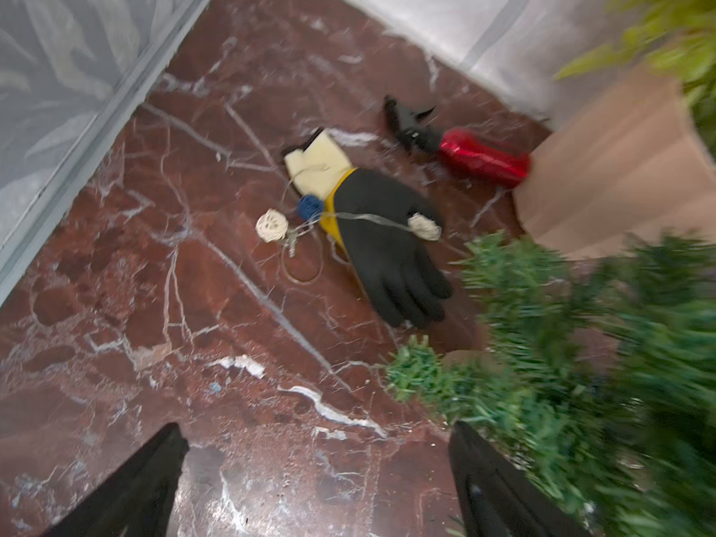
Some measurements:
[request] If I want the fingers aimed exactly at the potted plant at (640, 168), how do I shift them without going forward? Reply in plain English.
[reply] You'd go 29.2 cm to the right and 4.0 cm up.
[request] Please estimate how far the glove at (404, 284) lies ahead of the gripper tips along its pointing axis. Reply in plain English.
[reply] 22.8 cm.
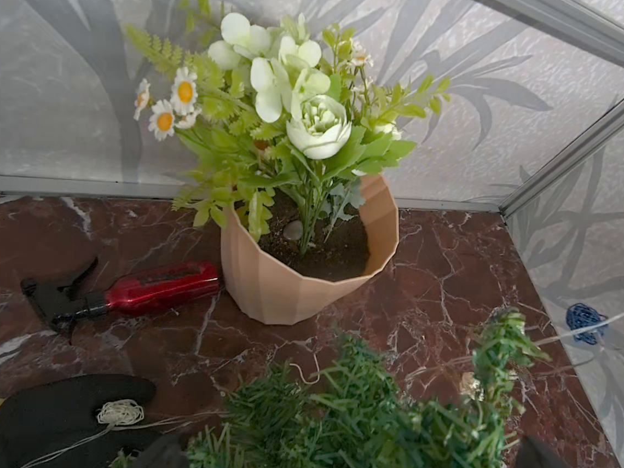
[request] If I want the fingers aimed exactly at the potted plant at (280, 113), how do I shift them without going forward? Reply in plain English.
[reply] You'd go 4.9 cm to the left and 4.8 cm up.
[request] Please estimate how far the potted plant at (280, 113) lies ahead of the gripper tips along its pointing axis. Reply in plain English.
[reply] 21.5 cm.
